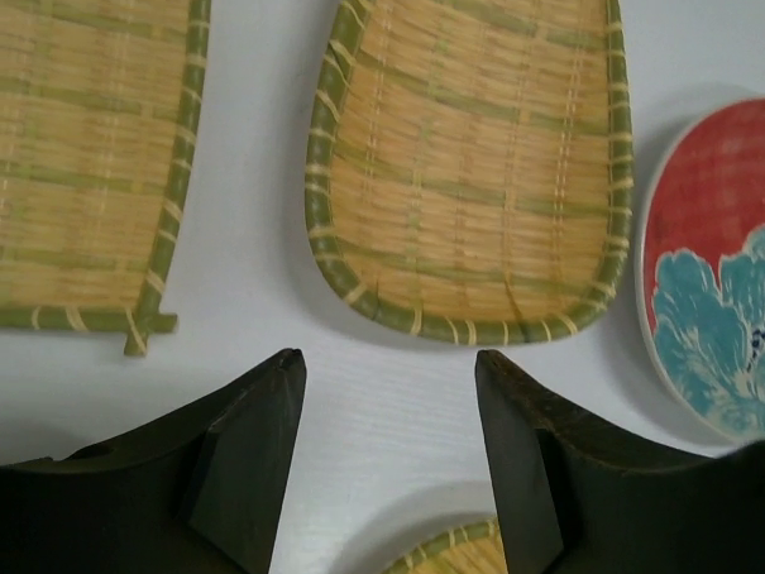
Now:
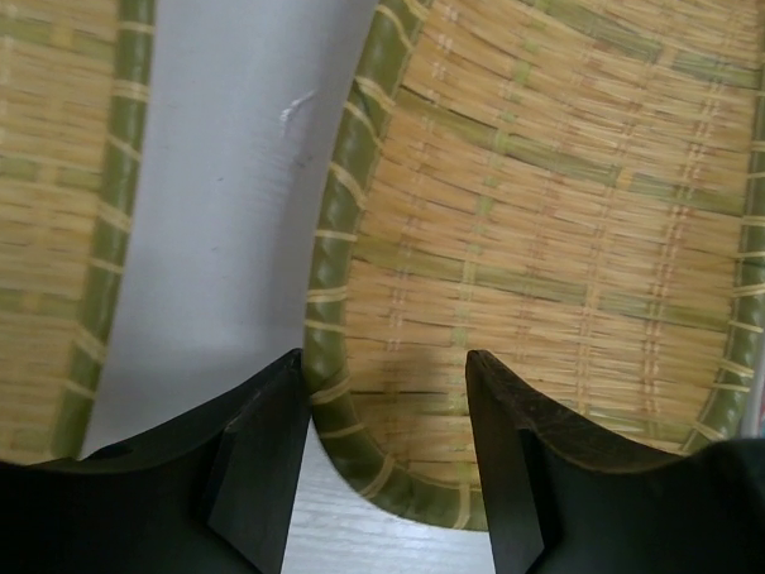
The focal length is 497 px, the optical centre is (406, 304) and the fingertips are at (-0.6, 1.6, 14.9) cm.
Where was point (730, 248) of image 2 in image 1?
[603, 158]
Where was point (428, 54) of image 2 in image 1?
[375, 33]
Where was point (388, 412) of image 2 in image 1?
[363, 259]
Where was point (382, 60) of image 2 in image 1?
[345, 32]
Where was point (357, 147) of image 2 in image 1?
[333, 82]
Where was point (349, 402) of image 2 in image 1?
[335, 243]
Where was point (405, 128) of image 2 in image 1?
[364, 77]
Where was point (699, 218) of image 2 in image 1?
[580, 140]
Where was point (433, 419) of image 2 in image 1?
[395, 271]
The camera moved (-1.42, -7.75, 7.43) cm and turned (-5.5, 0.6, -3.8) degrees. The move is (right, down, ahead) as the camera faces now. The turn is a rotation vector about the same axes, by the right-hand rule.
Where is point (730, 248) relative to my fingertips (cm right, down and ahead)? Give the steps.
In image 1: (603, 158)
Lens distortion: small
Corrected for the turn = (603, 158) rotated by (5.5, -0.6, 3.8) degrees = (614, 119)
Disparity in y = 119 - 248 = -129 px
Pixels from centre = 119 - 304 = -185 px
Depth = (focal length * move down - pixels from centre * move ahead) / disparity = (497 * (-7.75) - (-185) * 7.43) / (-129) = (-3851.75 - (-1374.55)) / (-129) = -2477.2 / (-129) = 19.2 cm
Right of the camera: about 12.7 cm
Down from the camera: about -2.2 cm
Offset = (right, down, depth) - fingertips = (12.7, -2.2, 19.2) - (-0.6, 1.6, 14.9) = (13.3, -3.8, 4.3) cm
Is that point where the fingertips would close? no
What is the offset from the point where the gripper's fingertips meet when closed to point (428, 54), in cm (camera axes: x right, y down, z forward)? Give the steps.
In image 1: (375, 33)
Lens distortion: small
Corrected for the turn = (375, 33) rotated by (5.5, -0.6, 3.8) degrees = (389, -34)
Disparity in y = -34 - 54 = -88 px
Pixels from centre = -34 - 304 = -338 px
Depth = (focal length * move down - pixels from centre * move ahead) / disparity = (497 * (-7.75) - (-338) * 7.43) / (-88) = (-3851.75 - (-2511.34)) / (-88) = -1340.41 / (-88) = 15.2 cm
Right of the camera = (x - centre x) * depth / focal length = (428 - 406) * 15.2 / 497 = 0.7 cm
Down from the camera = (y - centre y) * depth / focal length = (54 - 304) * 15.2 / 497 = -7.6 cm
Offset = (right, down, depth) - fingertips = (0.7, -7.6, 15.2) - (-0.6, 1.6, 14.9) = (1.3, -9.2, 0.3) cm
Is that point where the fingertips would close? no
